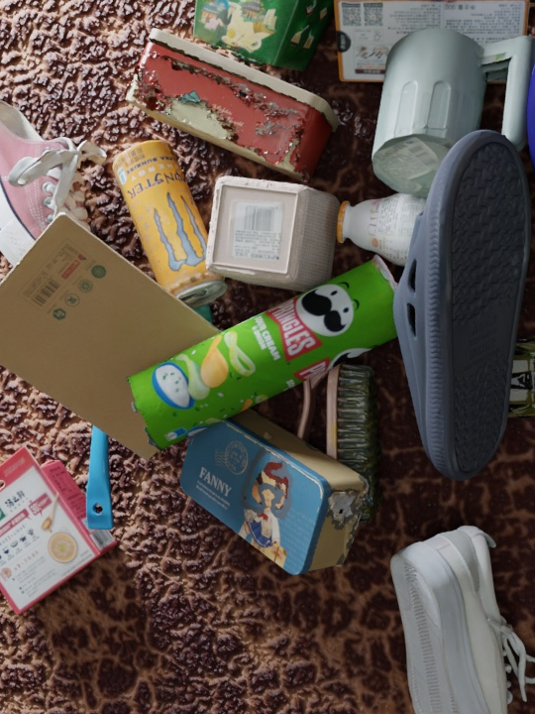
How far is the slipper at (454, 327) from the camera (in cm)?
69.1
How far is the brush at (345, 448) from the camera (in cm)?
78.8
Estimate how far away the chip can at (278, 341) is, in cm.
75.5
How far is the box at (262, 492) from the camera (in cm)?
77.4
